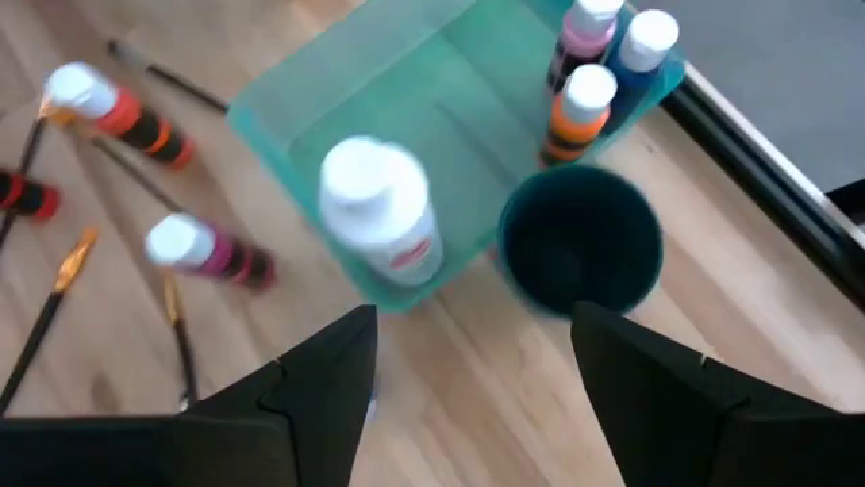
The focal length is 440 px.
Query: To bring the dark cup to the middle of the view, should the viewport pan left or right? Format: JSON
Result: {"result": "right"}
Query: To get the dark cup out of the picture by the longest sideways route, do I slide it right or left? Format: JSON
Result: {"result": "left"}
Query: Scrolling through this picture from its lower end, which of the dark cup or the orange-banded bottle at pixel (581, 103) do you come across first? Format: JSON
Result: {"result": "the dark cup"}
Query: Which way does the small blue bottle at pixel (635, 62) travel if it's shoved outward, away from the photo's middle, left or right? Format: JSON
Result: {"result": "right"}
